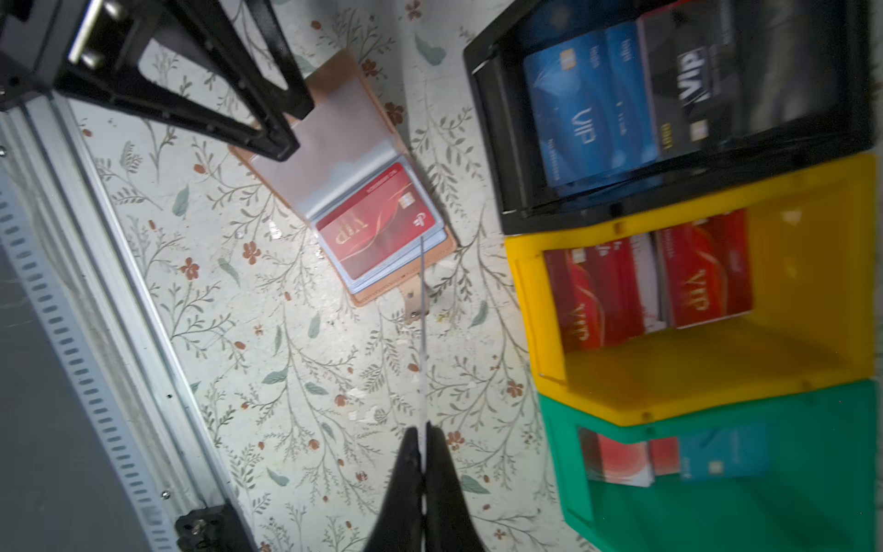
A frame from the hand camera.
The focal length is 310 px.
Query: In a per-half count of items, which half's total, right or left, does the green bin at (768, 514) not add to?
Result: left
Query: If this photo were placed immediately to the left of another photo, would the green bin at (768, 514) be closer to the join than to this photo's outer edge?
Result: yes
